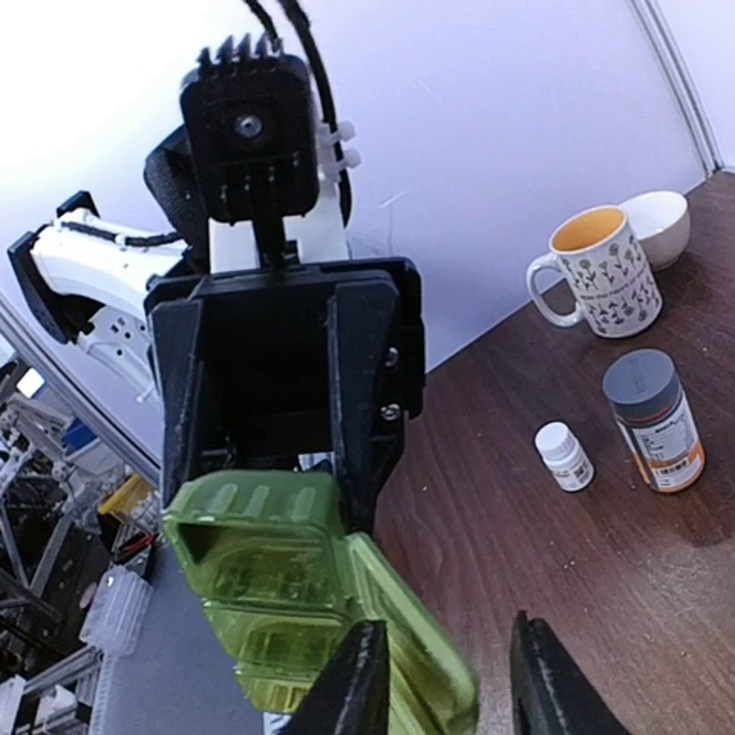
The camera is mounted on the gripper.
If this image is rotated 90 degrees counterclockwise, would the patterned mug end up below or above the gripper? Above.
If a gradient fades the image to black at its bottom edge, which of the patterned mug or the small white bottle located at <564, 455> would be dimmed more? The small white bottle.
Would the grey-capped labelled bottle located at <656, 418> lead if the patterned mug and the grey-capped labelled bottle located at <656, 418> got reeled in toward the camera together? Yes.
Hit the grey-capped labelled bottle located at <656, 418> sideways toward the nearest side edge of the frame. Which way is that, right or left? Right.
